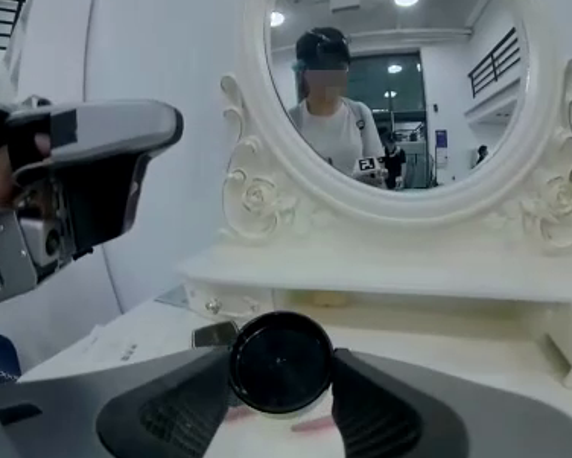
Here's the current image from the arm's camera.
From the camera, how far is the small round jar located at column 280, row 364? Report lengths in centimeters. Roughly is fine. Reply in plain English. It's about 10 centimeters away.
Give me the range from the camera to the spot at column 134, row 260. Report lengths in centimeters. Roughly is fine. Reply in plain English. It's 70 centimeters away.
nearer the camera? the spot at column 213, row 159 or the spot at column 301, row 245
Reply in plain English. It looks like the spot at column 301, row 245 is nearer.
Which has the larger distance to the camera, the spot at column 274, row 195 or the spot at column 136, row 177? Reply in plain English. The spot at column 274, row 195 is deeper.
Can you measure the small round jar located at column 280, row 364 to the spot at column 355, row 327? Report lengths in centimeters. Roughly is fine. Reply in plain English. Somewhere around 25 centimeters.
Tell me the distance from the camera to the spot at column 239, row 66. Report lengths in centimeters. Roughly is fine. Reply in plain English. About 36 centimeters from the camera.
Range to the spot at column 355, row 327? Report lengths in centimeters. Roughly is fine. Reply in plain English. Maybe 32 centimeters.
